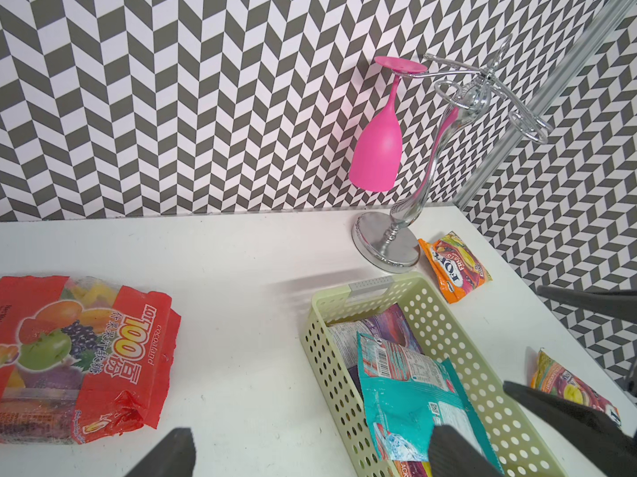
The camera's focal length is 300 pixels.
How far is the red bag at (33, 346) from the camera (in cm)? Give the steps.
Real size ≈ 15.2 cm
Endpoints: (20, 442), (44, 277)
Size in the image = √((44 − 20)² + (442 − 277)²) = 167 px
Distance = focal length × real size / size in the image = 300 × 15.2 / 167 = 27.3 cm
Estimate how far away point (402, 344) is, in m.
0.455
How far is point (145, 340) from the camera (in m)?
0.305
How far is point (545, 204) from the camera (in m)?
0.740
